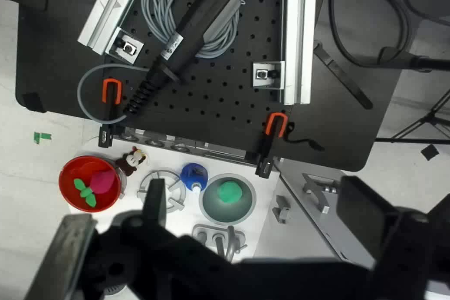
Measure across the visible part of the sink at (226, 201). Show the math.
True span: about 16.2 cm
Opposite edges: (213, 222), (243, 177)
Span in the image = sqrt((243 - 213)^2 + (222 - 177)^2) = 54 px
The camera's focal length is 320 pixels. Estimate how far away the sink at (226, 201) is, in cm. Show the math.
Distance = focal length * true span / span in the image = 320 * 16.2 / 54 = 96.0 cm
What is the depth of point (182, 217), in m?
0.945
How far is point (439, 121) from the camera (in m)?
1.246
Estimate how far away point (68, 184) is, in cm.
84.3
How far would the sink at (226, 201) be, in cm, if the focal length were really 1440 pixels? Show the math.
Distance = focal length * true span / span in the image = 1440 * 16.2 / 54 = 432.0 cm
